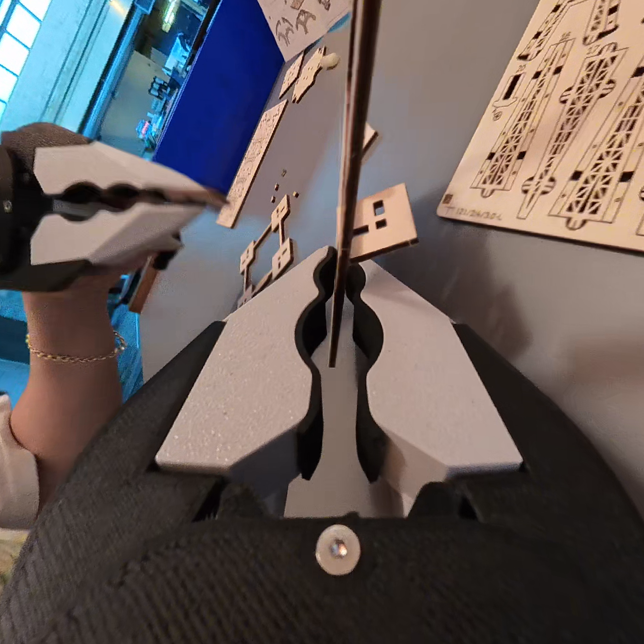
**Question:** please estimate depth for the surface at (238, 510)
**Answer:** 0.061 m

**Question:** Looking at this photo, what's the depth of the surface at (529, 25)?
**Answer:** 0.143 m

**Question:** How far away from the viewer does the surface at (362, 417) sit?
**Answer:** 0.076 m

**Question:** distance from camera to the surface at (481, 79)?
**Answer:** 0.162 m

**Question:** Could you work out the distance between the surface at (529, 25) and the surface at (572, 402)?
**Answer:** 0.152 m

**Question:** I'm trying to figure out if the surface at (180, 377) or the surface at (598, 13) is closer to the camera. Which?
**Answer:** the surface at (180, 377)

